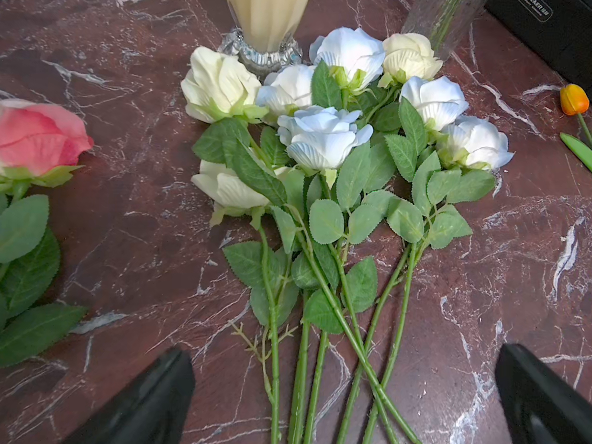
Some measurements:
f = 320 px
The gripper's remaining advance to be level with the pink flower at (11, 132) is 16.0 centimeters.
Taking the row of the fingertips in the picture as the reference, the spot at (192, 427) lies below it.
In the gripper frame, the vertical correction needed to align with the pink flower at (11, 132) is 0.9 centimeters up.
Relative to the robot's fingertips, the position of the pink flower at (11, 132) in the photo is higher.
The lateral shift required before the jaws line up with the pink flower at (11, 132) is 24.2 centimeters left.
